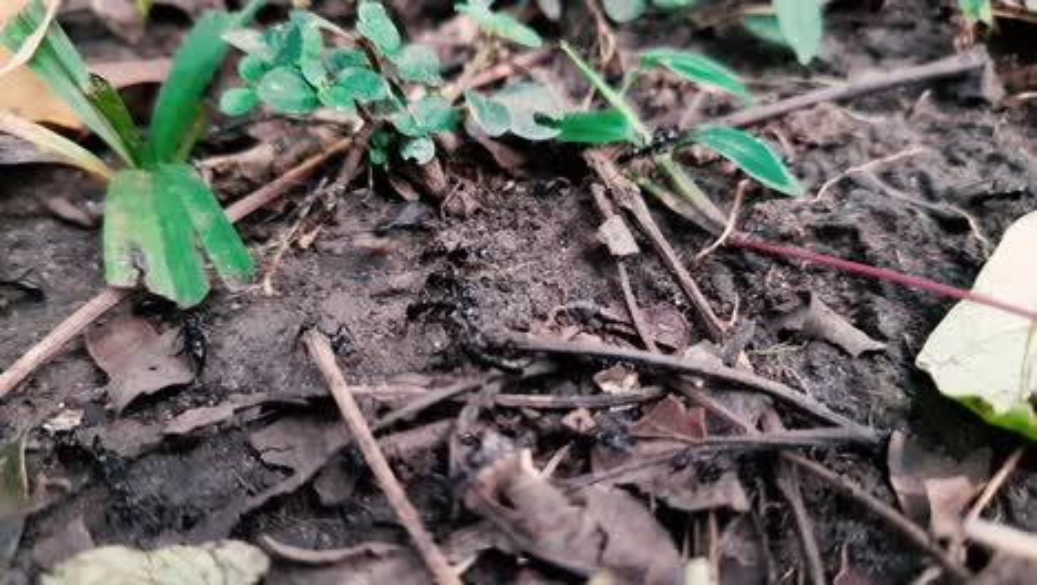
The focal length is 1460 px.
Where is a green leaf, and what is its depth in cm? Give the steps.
Position in the image: (167, 233)
Opposite edges: (109, 191), (242, 278)
Apparent span = √((242 - 109)² + (278 - 191)²) = 159 px
Real span ≈ 3.6 cm
Depth = focal length × real span / apparent span = 1460 × 3.6 / 159 = 33.1 cm
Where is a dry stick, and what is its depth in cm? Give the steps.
Position in the image: (696, 373)
Opposite edges: (506, 333), (874, 430)
Apparent span = √((874 - 506)² + (430 - 333)²) = 381 px
Real span ≈ 8.0 cm
Depth = focal length × real span / apparent span = 1460 × 8.0 / 381 = 30.7 cm
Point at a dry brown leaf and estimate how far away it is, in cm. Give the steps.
Position in the image: (827, 326)
Opposite edges: (789, 311), (883, 349)
Apparent span = √((883 - 789)² + (349 - 311)²) = 101 px
Real span ≈ 2.2 cm
Depth = focal length × real span / apparent span = 1460 × 2.2 / 101 = 31.8 cm
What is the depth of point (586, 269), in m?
0.337
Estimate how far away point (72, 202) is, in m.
0.358
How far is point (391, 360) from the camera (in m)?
0.320
